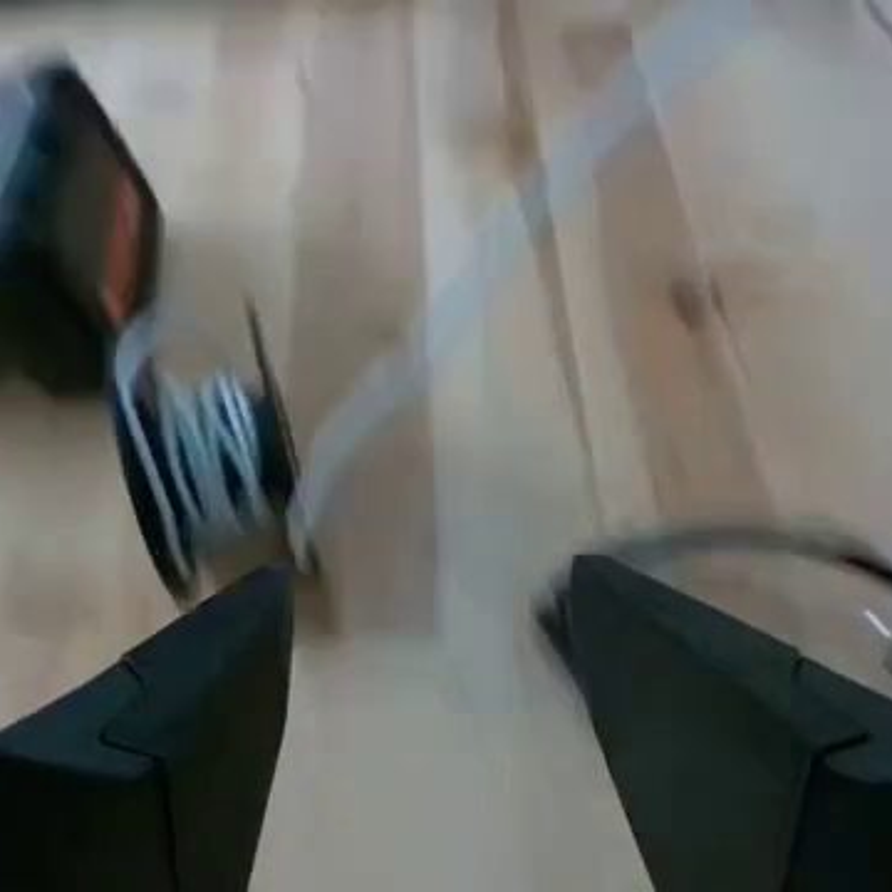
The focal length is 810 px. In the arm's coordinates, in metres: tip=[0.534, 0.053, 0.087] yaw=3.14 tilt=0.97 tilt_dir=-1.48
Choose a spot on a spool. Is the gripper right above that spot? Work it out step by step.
Spool: at (211, 472)
Spot straight below the gripper: (460, 765)
Error right in the picture ≈ -0.051 m
Error up in the picture ≈ 0.056 m
Picture right, in the arm's axes = (cos(yaw), sin(yaw)) = (cos(3.14), sin(3.14)) = (-1.000, 0.002)
Picture up, in the arm's axes = (-sin(yaw), cos(yaw)) = (-0.002, -1.000)
Move = error right * picture right + error up * picture up = -0.051 * (-1.000, 0.002) + 0.056 * (-0.002, -1.000) = (0.051, -0.056) m
New position = tip + move = (0.534, 0.053) + (0.051, -0.056) = (0.585, -0.003) m
Length of the move = sqrt(0.051^2 + (-0.056)^2) = 0.076 m
Lined up (within 0.02 m)? 0.076 >= 0.02, so no
